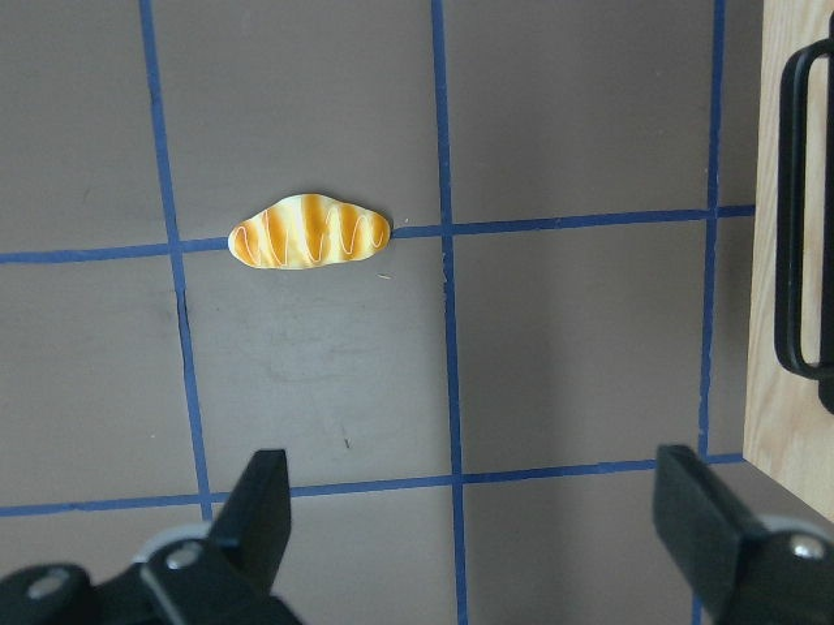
quick check: the handle at 795,210 left or right of the tool tip

right

how far forward must the claw go to be level with the handle at 795,210
(in cm) Just the number.

17.8

